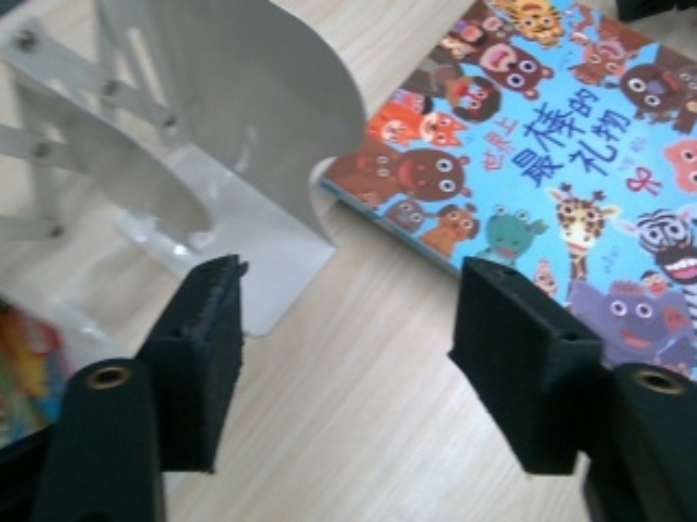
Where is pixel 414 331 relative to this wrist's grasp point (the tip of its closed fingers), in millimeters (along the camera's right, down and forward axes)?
(43, 39, 204)

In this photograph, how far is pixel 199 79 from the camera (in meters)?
0.259

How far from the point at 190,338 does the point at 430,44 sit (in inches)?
15.82

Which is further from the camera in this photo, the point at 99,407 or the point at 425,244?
the point at 425,244

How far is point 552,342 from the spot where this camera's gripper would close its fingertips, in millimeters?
51

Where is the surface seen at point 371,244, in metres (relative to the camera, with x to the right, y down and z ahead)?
(0.015, -0.012, 0.337)

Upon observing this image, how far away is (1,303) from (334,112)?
0.649 ft

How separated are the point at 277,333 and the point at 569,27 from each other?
0.331 metres

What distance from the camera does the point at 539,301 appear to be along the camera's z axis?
85 mm

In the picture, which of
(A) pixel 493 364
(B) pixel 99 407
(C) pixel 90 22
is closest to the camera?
(B) pixel 99 407

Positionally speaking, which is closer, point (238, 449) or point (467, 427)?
point (238, 449)

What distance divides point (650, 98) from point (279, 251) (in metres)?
0.297

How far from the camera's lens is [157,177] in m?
0.204

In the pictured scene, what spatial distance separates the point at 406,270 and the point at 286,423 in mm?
129

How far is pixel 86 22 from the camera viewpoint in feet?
1.247

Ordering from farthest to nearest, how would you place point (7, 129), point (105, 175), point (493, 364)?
1. point (105, 175)
2. point (7, 129)
3. point (493, 364)

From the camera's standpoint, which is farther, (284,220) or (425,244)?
(284,220)

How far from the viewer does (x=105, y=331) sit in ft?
0.960

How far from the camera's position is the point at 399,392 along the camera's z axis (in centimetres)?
30.3

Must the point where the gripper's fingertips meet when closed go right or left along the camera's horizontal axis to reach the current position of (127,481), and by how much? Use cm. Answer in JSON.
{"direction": "left", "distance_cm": 2.4}

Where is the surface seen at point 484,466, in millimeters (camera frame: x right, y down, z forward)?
(82, 125, 294)

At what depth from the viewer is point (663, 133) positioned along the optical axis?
357 millimetres

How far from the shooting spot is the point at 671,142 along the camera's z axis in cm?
35.5

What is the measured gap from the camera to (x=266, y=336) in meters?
0.305

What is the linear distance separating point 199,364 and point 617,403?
0.197 feet

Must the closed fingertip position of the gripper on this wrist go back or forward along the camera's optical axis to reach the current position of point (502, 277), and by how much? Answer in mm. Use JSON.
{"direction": "back", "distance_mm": 19}

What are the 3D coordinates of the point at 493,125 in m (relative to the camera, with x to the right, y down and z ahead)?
(0.102, -0.096, 0.344)
